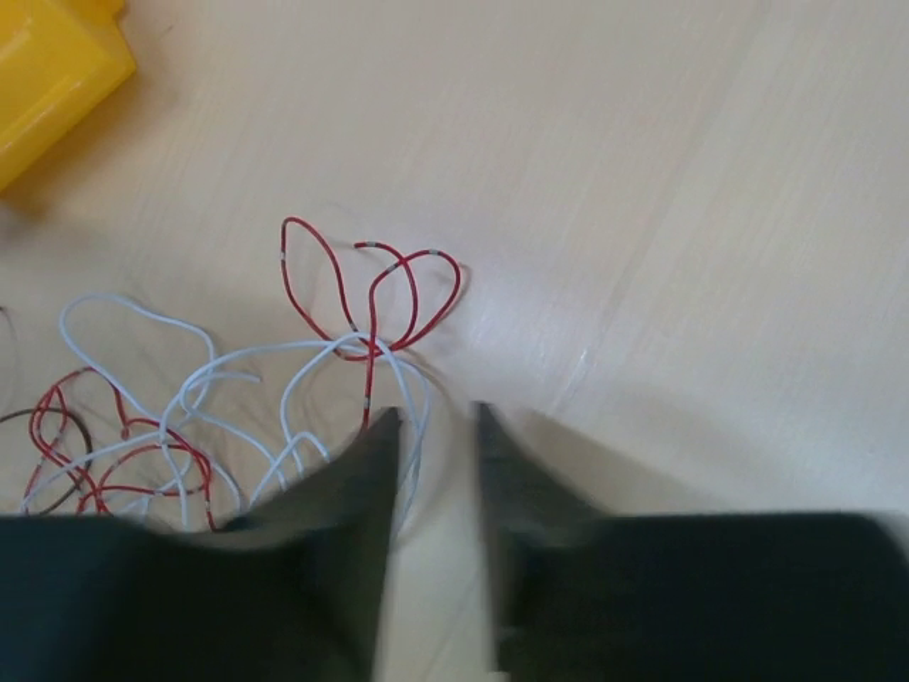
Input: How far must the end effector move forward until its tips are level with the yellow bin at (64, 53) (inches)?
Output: 4.9 inches
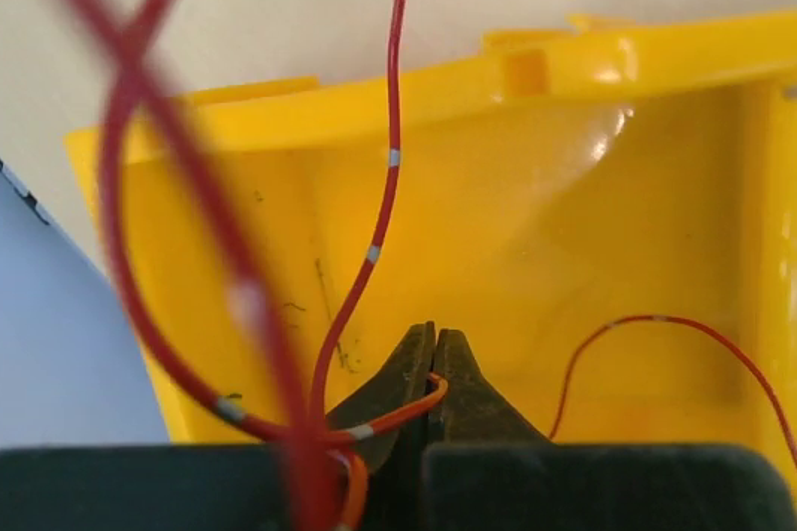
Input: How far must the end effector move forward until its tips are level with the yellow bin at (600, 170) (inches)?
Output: 1.8 inches
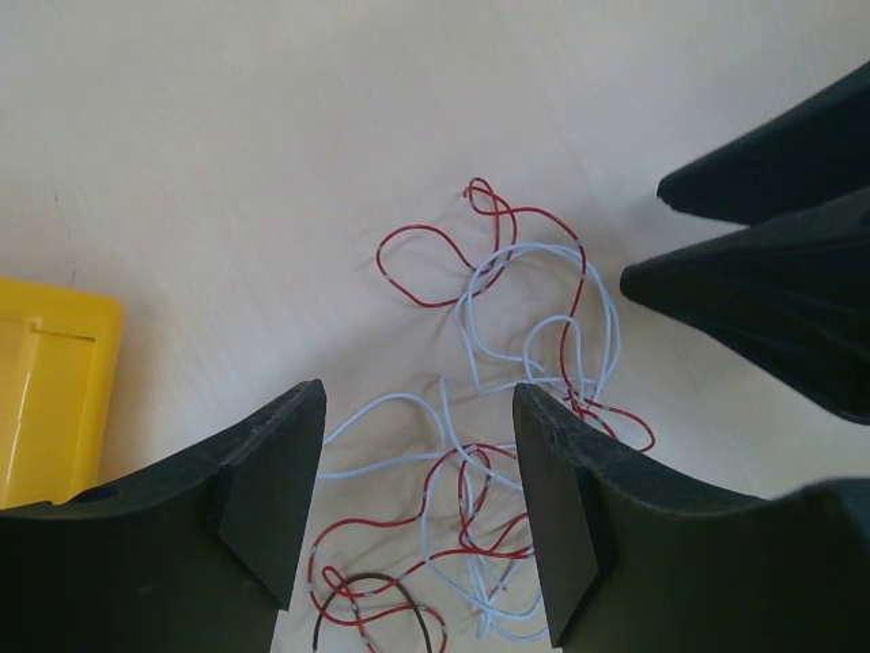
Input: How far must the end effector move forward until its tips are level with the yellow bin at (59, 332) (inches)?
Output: 1.1 inches
